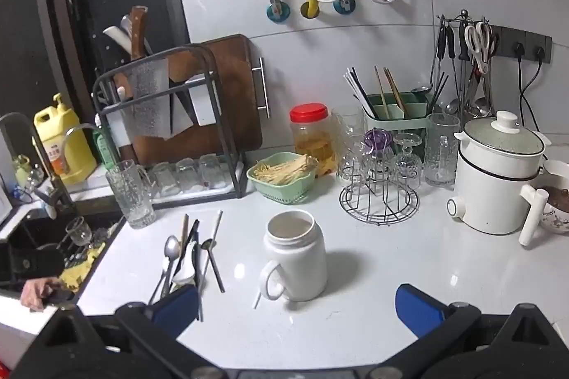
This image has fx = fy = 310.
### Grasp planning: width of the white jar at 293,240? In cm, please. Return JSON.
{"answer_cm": 8.4}

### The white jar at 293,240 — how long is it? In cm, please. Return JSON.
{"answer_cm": 13.8}

